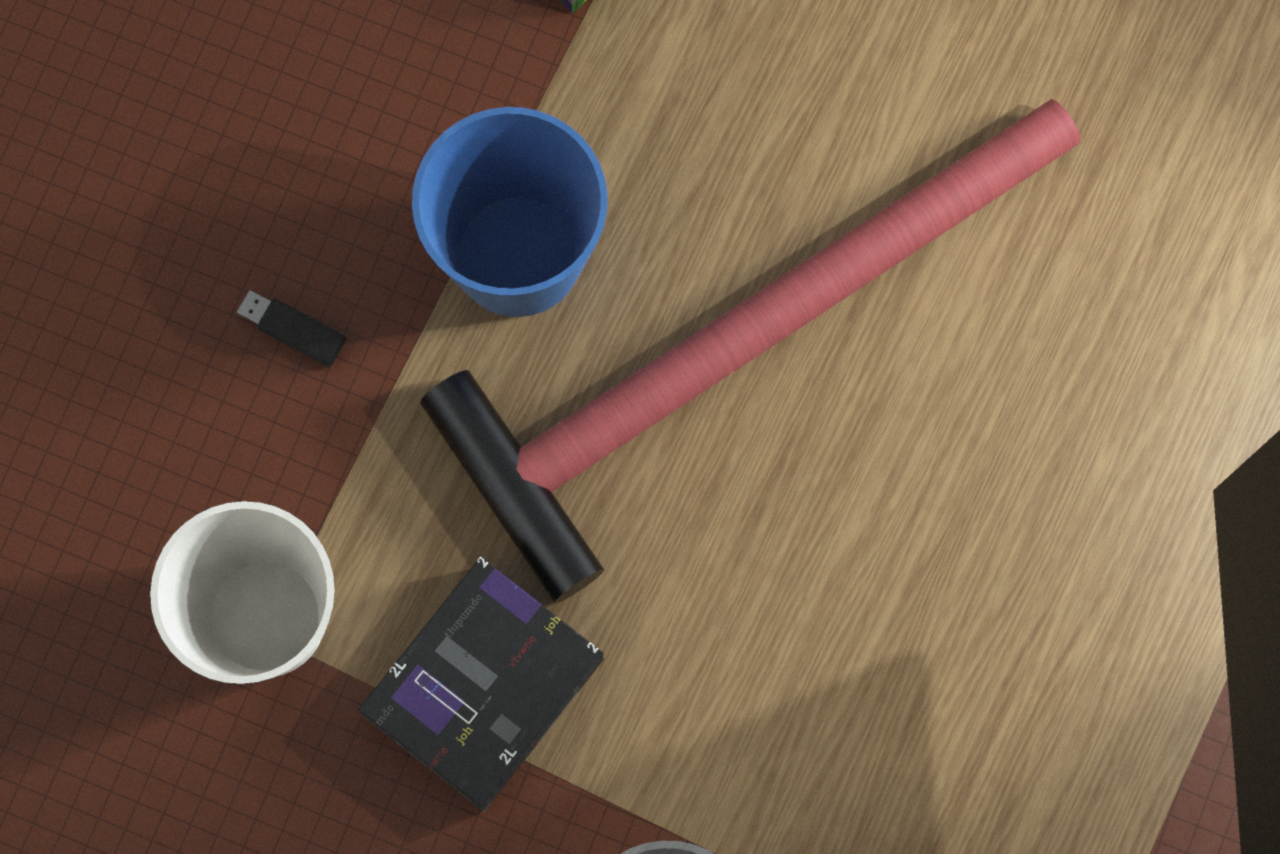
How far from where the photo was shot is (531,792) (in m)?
1.261

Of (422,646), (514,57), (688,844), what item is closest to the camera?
(688,844)

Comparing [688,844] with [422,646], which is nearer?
[688,844]

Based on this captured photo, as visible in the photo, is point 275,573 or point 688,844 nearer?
point 688,844

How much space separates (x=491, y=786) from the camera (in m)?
1.234

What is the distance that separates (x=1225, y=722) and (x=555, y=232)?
377mm

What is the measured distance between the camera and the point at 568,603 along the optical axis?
1.278 meters

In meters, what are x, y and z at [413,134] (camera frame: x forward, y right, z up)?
(1.324, -0.106, 0.137)

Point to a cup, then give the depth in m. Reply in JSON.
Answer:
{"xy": [242, 592], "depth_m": 1.275}

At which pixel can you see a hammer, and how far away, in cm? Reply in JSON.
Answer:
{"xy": [714, 352], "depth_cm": 127.6}

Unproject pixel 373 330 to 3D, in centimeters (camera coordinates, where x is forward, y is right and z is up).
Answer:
(130.4, -12.3, 4.4)

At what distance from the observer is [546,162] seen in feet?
4.169

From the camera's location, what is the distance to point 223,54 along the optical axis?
1332 millimetres

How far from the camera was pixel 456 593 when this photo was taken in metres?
1.252

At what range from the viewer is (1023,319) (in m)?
1.306

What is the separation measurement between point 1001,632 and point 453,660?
24.7cm

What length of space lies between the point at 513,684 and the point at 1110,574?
0.903 ft

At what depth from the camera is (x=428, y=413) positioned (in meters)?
1.280

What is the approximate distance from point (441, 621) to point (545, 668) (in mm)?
50
